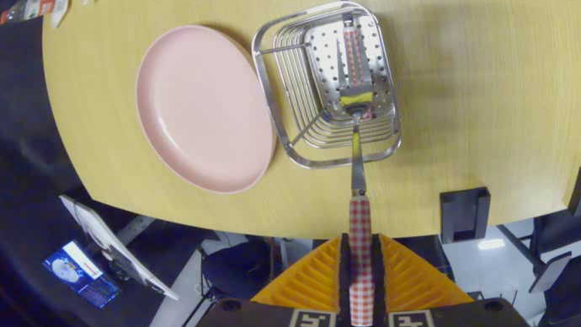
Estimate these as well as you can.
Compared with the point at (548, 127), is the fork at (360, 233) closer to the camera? Yes
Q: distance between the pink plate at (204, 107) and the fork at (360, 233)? I'd say 24.3 cm.
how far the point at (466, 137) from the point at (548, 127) 9.3 cm or so.
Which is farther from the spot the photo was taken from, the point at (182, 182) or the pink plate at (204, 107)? The point at (182, 182), I'd say.
